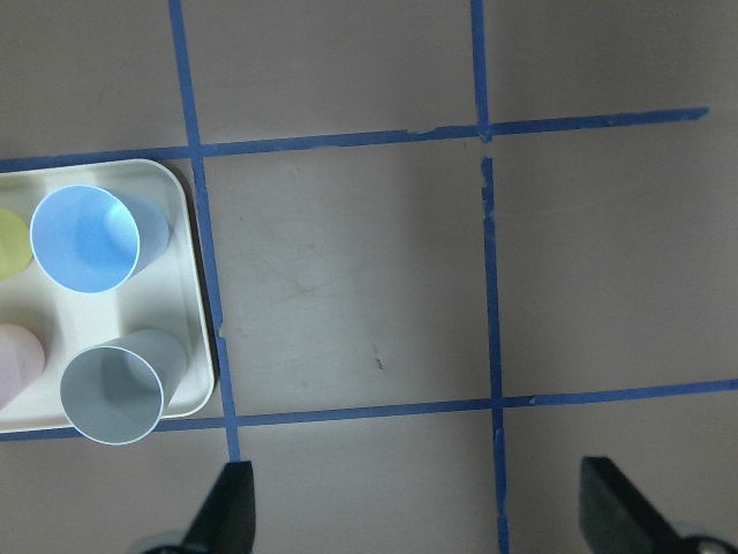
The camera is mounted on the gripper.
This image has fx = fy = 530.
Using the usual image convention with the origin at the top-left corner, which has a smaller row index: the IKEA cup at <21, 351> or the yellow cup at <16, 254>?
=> The yellow cup
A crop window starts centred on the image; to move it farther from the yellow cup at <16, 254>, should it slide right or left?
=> Right
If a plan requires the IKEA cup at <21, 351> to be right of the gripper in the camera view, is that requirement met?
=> No
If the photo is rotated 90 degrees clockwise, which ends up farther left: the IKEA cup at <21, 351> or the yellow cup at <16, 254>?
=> The IKEA cup
